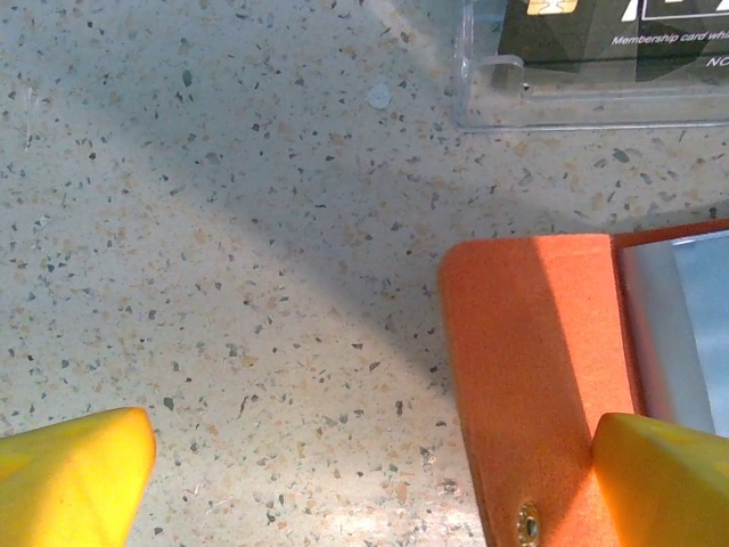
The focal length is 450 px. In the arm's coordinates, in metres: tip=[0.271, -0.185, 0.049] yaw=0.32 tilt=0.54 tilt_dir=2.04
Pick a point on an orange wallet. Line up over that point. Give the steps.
Orange wallet: pixel (540, 348)
Spot straight below the gripper: (382, 396)
Error right in the picture ≈ 0.039 m
Error up in the picture ≈ 0.018 m
Picture right, in the arm's axes = (cos(yaw), sin(yaw)) = (cos(0.32), sin(0.32)) = (0.949, 0.315)
Picture up, in the arm's axes = (-sin(yaw), cos(yaw)) = (-0.315, 0.949)
Move = error right × picture right + error up × picture up = 0.039 × (0.949, 0.315) + 0.018 × (-0.315, 0.949) = (0.031, 0.029) m
Target = tip + move = (0.271, -0.185) + (0.031, 0.029) = (0.302, -0.156) m
Length of the move = √(0.031² + 0.029²) = 0.042 m
Already lined up (within 0.02 m)? 0.042 ≥ 0.02, so no
